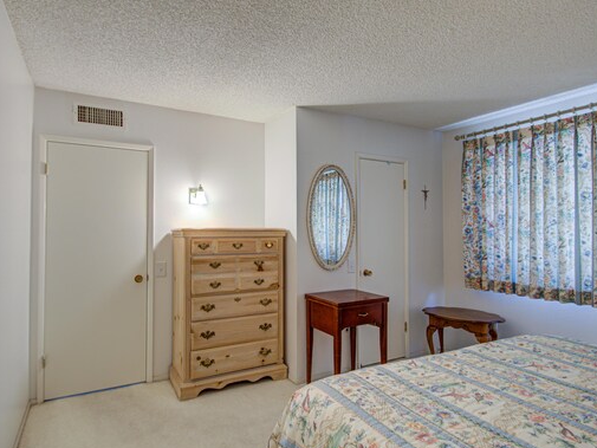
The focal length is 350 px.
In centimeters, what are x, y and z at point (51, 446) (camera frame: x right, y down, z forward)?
(-155, 139, 205)

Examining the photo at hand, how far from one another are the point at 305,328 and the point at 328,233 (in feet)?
2.95

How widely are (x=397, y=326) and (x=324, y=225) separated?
55.1 inches

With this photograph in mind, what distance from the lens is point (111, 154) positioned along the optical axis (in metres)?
2.87

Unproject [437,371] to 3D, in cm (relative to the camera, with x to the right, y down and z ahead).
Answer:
(66, 70, 171)

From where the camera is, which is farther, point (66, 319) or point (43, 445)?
point (66, 319)

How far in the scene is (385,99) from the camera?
3.09 m

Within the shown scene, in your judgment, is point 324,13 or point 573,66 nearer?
point 324,13

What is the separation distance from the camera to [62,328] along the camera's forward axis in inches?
105

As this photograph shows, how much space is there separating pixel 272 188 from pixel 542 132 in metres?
2.43

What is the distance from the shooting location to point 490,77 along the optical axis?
2667 mm

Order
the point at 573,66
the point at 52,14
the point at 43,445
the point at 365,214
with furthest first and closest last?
the point at 365,214, the point at 573,66, the point at 43,445, the point at 52,14

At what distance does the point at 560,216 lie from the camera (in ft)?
10.0

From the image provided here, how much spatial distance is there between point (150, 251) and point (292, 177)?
4.77 ft

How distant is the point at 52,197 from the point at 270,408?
7.83 feet

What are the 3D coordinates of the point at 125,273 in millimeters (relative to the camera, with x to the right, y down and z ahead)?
(-1515, 434, 2923)

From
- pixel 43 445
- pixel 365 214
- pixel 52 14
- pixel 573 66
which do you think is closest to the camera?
pixel 52 14

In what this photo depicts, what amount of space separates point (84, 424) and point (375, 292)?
2.70m

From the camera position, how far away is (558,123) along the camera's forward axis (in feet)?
10.0

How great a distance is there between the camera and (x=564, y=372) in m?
1.74

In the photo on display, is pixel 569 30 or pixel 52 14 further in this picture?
pixel 569 30

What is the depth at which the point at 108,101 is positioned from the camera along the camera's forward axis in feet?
9.44

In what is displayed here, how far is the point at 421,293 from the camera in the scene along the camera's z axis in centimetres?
394
